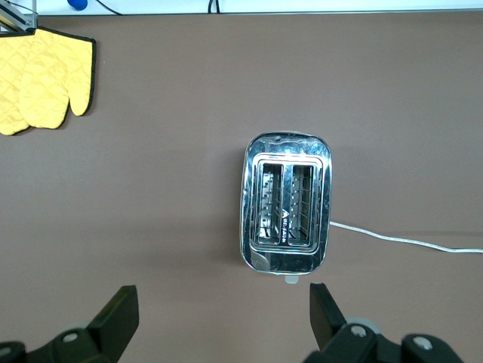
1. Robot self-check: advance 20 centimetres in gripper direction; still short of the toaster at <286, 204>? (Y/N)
Y
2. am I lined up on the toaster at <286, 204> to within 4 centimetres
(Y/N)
N
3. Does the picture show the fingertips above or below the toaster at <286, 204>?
below
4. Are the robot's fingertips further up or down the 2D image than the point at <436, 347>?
up
